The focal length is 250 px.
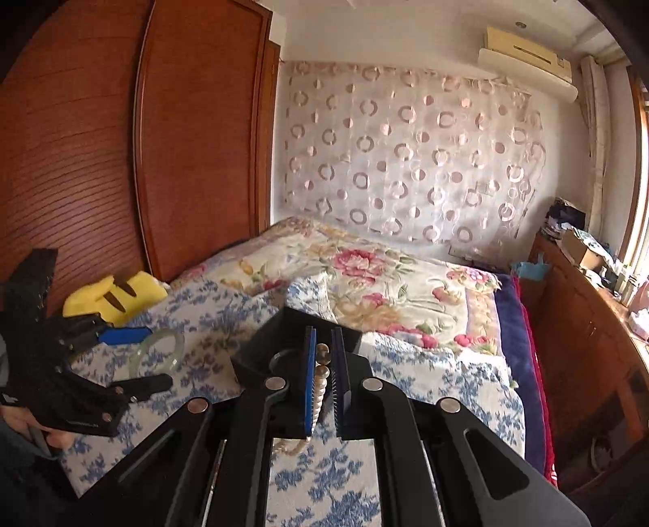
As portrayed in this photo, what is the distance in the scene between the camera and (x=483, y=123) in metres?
1.361

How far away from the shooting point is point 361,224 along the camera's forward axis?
2180mm

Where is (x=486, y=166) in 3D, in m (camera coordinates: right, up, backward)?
(1.270, 0.832, -1.505)

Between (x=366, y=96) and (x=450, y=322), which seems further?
(x=366, y=96)

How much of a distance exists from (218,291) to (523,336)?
1.124 meters

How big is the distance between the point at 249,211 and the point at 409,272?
958 millimetres

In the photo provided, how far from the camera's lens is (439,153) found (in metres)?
1.645

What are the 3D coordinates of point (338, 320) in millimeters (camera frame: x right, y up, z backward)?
(53, -161, -842)

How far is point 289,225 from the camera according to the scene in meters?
1.503

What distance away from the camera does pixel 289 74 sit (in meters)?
1.760

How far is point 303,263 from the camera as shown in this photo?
120.8 centimetres

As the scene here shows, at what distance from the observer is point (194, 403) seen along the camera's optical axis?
2.61 inches

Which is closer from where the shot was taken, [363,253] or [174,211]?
[174,211]

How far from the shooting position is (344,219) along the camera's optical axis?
2.226 meters

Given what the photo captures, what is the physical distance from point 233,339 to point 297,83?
2308 millimetres

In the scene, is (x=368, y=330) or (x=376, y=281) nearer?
(x=368, y=330)

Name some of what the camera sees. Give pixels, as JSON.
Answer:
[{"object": "pearl necklace", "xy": [321, 377]}, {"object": "wooden wardrobe", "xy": [102, 162]}]

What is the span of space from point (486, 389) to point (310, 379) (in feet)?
1.197
